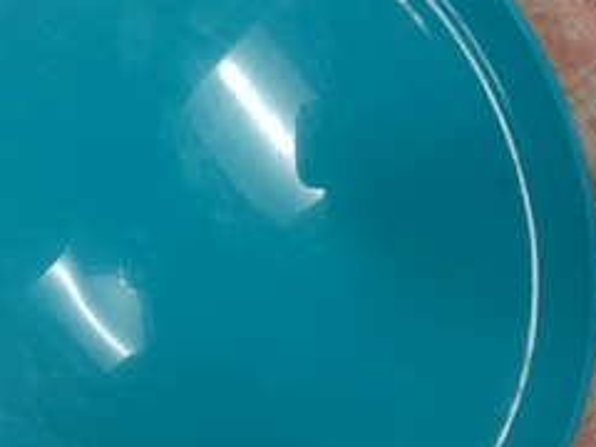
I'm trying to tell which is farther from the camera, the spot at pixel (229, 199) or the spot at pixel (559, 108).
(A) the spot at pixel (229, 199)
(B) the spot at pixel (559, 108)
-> A
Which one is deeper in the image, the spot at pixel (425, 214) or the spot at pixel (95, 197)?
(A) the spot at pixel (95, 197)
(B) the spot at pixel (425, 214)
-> A
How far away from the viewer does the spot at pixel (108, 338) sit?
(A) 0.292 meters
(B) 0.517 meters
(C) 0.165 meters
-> C
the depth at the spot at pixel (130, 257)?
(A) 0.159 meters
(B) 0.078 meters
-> A
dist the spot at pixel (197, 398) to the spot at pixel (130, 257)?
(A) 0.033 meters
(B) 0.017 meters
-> A
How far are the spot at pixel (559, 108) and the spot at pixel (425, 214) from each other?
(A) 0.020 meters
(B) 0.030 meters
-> B
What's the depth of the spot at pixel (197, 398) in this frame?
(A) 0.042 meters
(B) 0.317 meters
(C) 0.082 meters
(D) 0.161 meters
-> D
